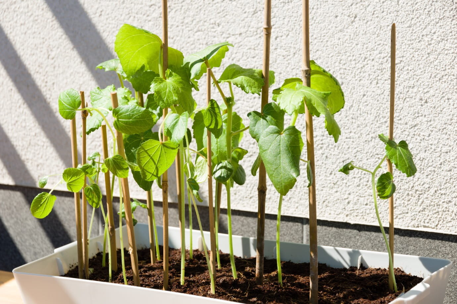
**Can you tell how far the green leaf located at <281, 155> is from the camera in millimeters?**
737

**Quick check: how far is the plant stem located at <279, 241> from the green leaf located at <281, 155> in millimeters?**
183

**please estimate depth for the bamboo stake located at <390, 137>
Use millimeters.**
829

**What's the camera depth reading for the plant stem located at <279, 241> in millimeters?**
878

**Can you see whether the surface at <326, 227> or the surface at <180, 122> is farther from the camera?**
surface at <326, 227>

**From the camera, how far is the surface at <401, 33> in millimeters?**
1010

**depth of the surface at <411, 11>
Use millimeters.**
996

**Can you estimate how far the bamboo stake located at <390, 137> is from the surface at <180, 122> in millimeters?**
273

